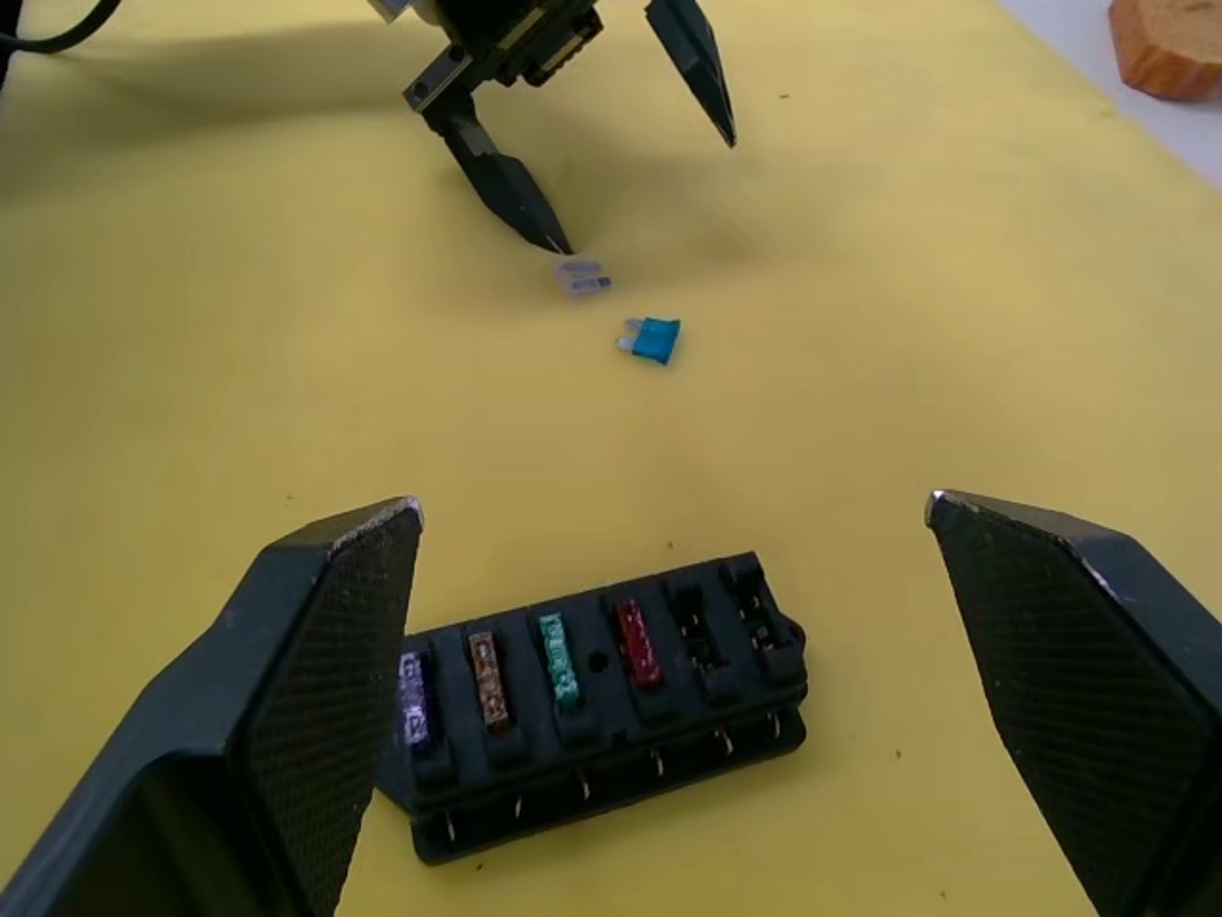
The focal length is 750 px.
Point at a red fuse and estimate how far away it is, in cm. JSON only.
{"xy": [646, 673], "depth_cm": 15.9}
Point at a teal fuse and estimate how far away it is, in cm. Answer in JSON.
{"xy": [566, 688], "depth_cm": 15.5}
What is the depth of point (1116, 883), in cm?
6.8
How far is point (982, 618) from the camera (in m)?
0.092
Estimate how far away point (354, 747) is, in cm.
7.7
